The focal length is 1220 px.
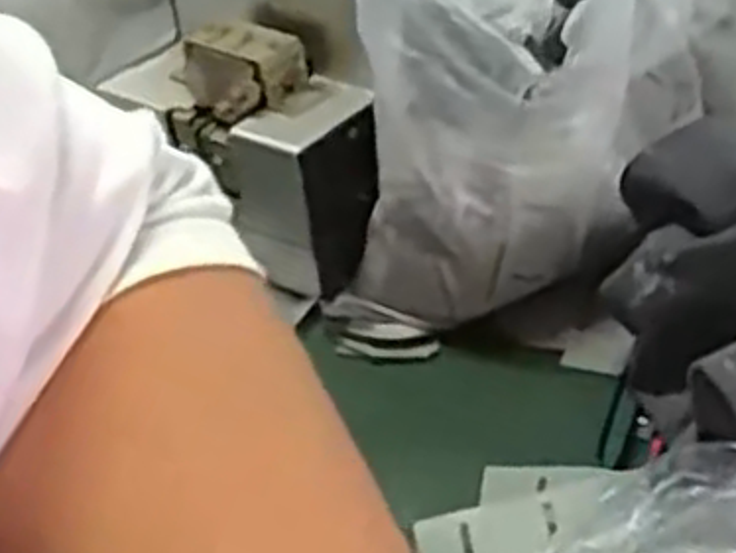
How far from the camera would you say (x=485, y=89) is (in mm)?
459

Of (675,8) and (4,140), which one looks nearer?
(4,140)

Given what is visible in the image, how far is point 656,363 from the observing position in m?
0.456

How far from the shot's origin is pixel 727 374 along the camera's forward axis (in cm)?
37.3

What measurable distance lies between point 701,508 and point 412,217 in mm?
168

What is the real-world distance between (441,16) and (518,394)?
15.2cm

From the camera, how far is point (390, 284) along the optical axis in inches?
19.89

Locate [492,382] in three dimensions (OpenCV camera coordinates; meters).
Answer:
(0.050, 0.043, 0.490)

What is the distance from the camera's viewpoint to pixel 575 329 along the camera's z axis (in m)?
0.494

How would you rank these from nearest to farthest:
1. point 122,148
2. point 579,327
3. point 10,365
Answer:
point 10,365, point 122,148, point 579,327

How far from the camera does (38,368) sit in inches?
11.54

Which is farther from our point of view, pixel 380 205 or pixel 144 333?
pixel 380 205

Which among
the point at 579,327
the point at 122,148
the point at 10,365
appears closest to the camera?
the point at 10,365

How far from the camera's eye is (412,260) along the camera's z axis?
0.495 metres

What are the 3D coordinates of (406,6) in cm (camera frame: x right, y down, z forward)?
(1.4, -9.9, 44.7)

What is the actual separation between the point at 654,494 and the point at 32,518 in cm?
19.4

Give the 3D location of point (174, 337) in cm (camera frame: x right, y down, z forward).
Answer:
(-4.6, 1.5, 30.3)

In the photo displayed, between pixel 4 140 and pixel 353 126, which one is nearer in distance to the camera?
pixel 4 140

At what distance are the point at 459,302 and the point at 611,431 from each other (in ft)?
0.261

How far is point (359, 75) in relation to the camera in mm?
534

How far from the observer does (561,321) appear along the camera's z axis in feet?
1.616

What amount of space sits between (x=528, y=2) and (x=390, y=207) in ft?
0.326

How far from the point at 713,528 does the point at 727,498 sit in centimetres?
1.2
